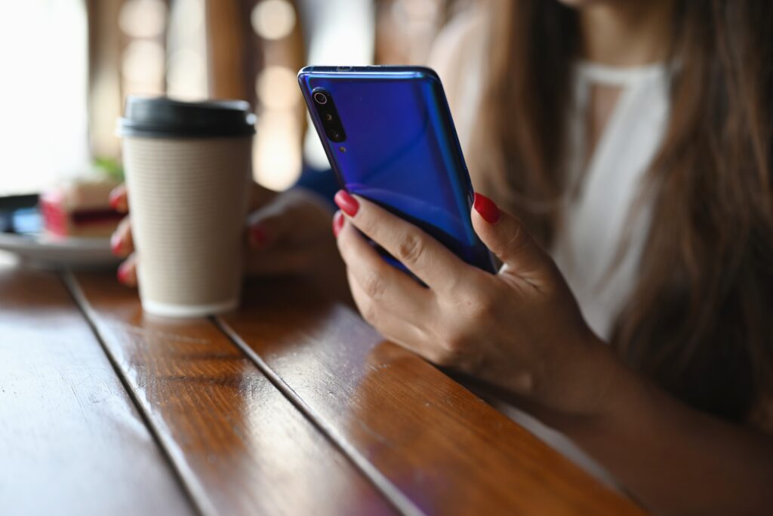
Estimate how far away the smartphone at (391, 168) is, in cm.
56.4
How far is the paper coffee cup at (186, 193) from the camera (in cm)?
71.2
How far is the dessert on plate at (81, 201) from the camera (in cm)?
98.2
